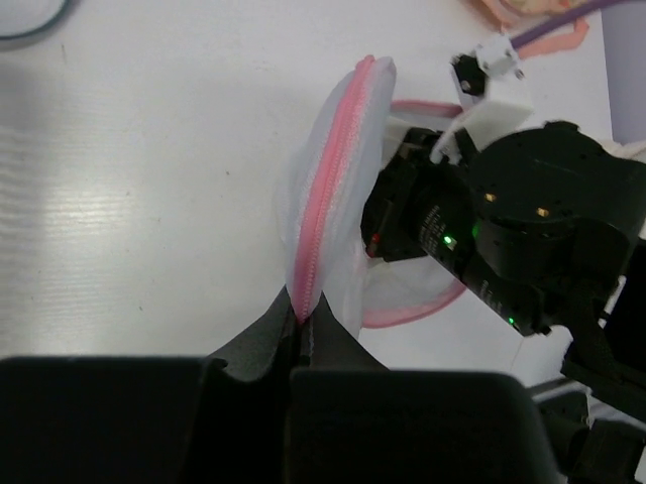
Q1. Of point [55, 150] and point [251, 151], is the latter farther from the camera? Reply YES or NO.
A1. YES

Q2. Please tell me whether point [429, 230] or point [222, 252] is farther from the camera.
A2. Point [222, 252]

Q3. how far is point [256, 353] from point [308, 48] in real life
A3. 15.7 inches

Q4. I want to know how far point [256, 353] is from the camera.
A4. 3.2 inches

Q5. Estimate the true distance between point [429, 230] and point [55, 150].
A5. 11.8 inches

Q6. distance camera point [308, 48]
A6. 16.1 inches

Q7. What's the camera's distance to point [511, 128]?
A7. 10.1 inches

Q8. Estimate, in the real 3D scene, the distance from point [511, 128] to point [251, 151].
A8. 9.0 inches

